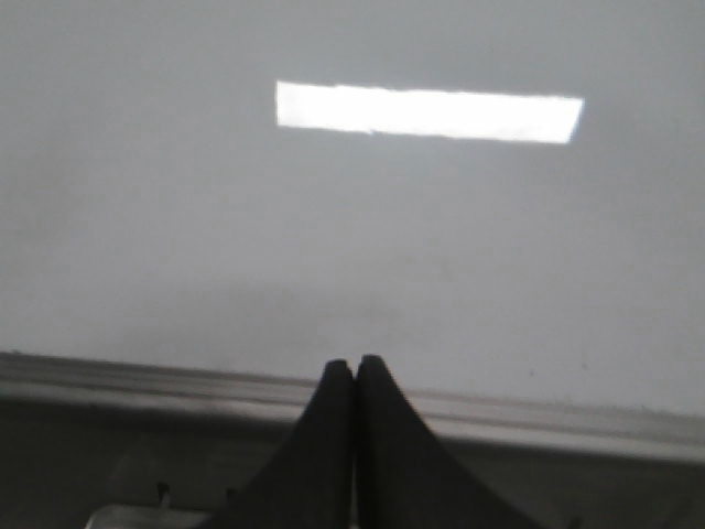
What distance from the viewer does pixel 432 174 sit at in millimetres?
239

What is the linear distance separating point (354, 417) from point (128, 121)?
0.659 ft

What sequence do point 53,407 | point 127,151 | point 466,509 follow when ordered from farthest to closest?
point 127,151, point 53,407, point 466,509

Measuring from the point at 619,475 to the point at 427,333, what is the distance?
0.305 feet

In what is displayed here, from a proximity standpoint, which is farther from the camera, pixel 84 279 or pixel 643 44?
pixel 643 44

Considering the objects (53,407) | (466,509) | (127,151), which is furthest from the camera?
(127,151)

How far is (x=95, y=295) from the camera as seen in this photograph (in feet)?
0.750

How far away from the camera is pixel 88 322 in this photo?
0.742 feet

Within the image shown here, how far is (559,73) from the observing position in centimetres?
24.8

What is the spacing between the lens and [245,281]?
0.755ft

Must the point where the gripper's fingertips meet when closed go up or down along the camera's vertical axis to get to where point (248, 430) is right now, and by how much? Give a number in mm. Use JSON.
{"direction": "down", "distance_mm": 38}

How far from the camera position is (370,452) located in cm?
8.1

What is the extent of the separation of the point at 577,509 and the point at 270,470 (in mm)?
288

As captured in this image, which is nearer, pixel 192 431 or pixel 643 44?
pixel 192 431

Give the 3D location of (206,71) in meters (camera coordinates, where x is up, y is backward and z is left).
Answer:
(0.083, -0.248, 0.069)

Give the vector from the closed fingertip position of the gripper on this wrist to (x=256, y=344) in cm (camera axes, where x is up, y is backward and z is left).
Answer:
(-0.6, -10.8, 4.3)

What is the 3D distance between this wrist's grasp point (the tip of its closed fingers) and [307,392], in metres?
0.105

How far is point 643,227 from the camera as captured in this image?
0.774ft

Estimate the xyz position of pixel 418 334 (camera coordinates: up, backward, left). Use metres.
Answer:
(-0.034, -0.227, -0.026)

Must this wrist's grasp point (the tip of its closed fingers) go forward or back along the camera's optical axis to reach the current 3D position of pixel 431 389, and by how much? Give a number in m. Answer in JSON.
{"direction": "forward", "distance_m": 0.102}

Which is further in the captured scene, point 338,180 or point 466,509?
point 338,180

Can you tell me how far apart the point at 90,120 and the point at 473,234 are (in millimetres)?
177

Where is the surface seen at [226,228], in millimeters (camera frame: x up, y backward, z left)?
(10, -234, 57)

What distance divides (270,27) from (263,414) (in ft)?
0.563

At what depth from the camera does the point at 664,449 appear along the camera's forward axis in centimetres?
21.0

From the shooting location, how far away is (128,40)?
25.2 centimetres

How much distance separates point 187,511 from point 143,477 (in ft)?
0.116
